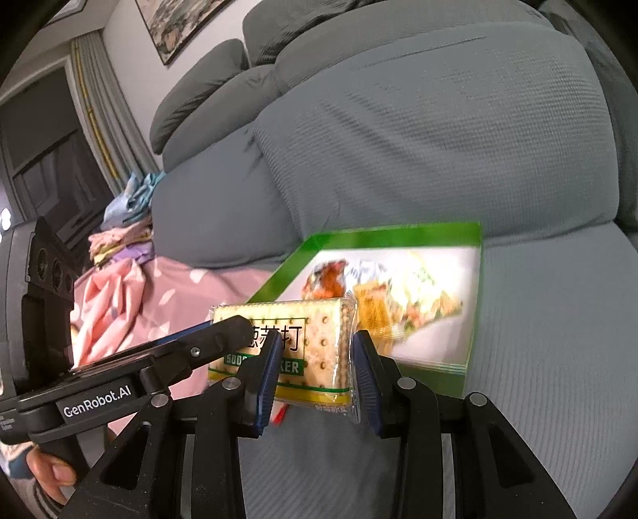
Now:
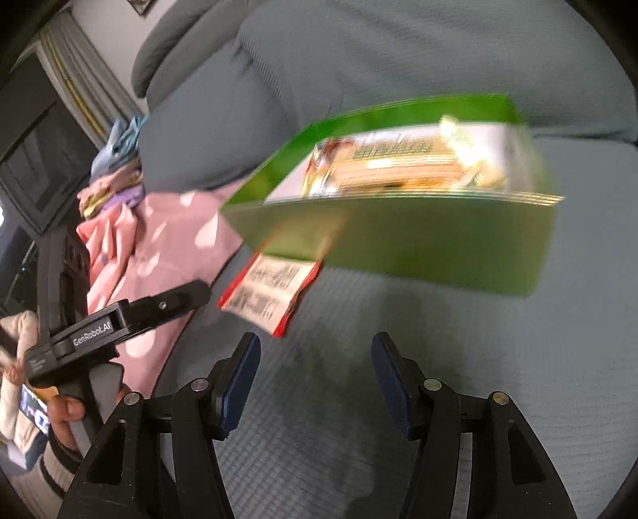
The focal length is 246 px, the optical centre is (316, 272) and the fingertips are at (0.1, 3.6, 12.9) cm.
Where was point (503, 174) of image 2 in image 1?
[462, 302]
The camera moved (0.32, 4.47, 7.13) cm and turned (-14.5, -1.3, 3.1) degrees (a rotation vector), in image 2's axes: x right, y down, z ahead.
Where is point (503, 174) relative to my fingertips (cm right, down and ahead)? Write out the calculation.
Same point in image 1: (462, 302)
Lens distortion: too large to triangulate
Depth by eye ~ 14.6 cm
Right of the camera ~ 15.3 cm
Down from the camera ~ -8.0 cm
From the fingertips = (right, down, depth) - fingertips = (15.3, -8.0, 14.6) - (0.1, 3.6, 12.9) = (15.2, -11.6, 1.7) cm
Between the fingers? no
